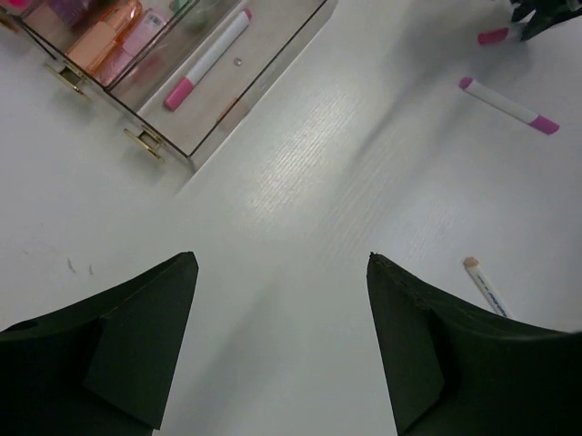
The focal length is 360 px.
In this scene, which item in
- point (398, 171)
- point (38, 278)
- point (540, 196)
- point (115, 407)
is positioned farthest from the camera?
point (540, 196)

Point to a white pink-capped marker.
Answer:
[207,58]

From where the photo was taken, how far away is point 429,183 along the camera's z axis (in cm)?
37.0

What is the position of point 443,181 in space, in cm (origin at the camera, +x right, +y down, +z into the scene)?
(15.6, -3.9, 37.2)

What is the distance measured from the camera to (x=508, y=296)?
1.230 feet

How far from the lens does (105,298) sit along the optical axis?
0.094m

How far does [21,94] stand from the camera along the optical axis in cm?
31.3

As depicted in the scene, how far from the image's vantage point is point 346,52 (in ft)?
1.199

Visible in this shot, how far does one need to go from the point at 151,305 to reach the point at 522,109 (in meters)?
0.432

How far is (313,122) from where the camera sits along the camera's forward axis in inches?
13.94

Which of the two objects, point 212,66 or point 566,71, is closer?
point 212,66

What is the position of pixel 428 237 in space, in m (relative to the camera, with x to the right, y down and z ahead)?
(0.138, 0.020, 0.365)

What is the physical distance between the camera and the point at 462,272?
369 mm

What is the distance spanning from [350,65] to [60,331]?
1.184ft

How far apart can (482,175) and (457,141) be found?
0.046 meters

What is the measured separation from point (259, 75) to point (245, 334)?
0.229 m

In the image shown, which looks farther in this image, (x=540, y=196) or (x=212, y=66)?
(x=540, y=196)

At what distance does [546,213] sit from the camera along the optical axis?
39.0 centimetres

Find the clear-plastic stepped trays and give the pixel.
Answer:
(211, 101)
